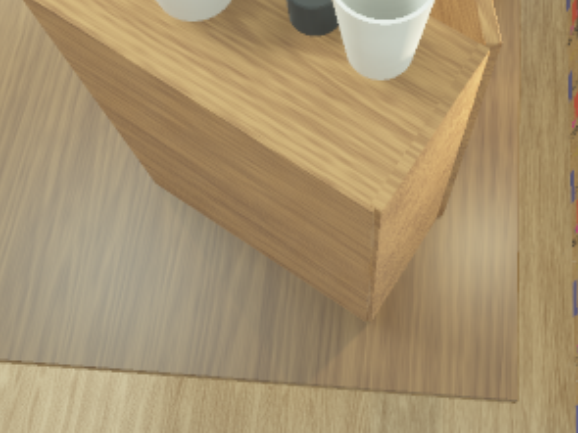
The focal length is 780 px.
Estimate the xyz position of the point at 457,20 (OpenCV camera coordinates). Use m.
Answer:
(0.151, -0.177, 0.684)

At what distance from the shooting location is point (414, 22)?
0.494m

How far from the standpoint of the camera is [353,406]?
1.768 metres

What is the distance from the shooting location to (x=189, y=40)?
23.93 inches

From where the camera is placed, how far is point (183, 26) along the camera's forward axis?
61.2cm

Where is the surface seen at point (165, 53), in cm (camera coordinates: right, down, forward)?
(-9.4, -12.5, 60.6)

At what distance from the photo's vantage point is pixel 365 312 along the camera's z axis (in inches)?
37.30

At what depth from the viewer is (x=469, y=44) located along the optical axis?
0.588m

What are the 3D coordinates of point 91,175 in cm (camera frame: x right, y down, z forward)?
(-26.2, -5.8, 109.7)

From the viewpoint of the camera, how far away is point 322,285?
967 mm

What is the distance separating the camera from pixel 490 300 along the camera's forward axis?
1002 millimetres

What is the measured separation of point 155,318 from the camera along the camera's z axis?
103.4 centimetres
